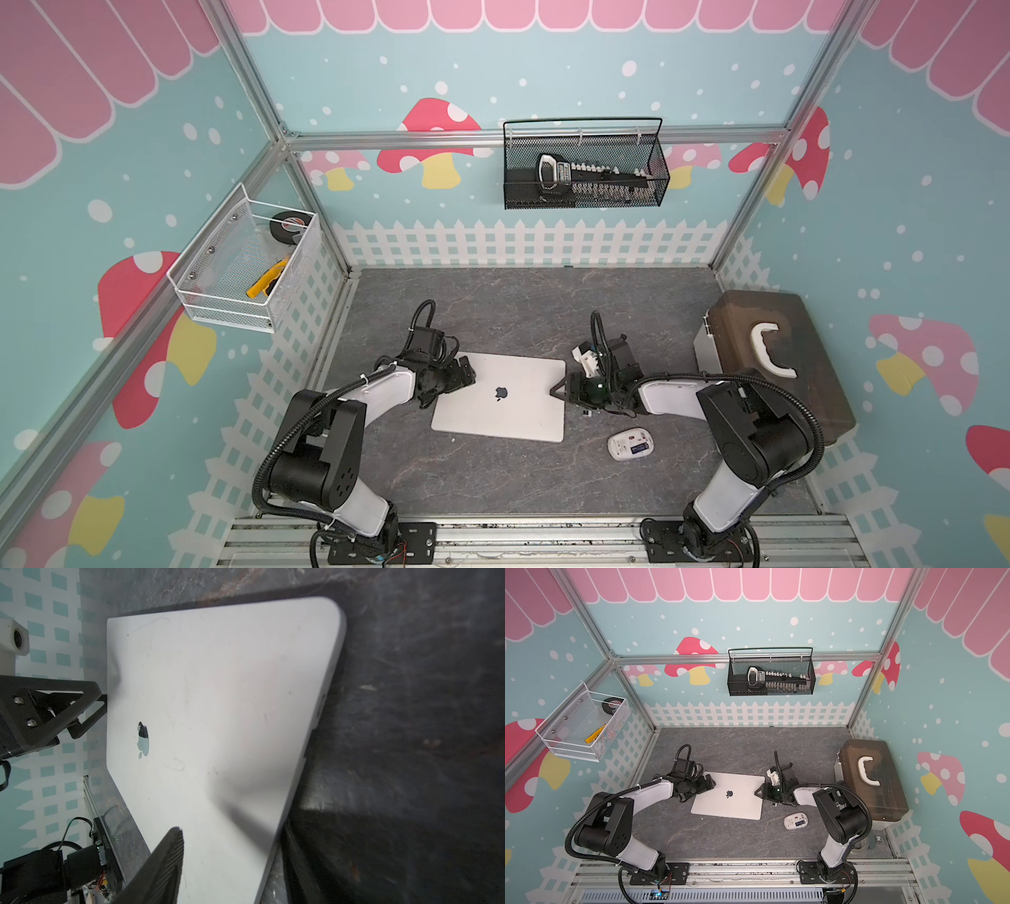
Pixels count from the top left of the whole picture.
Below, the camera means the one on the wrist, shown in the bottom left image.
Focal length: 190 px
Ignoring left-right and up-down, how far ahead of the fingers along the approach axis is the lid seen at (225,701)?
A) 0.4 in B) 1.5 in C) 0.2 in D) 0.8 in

B) 1.5 in

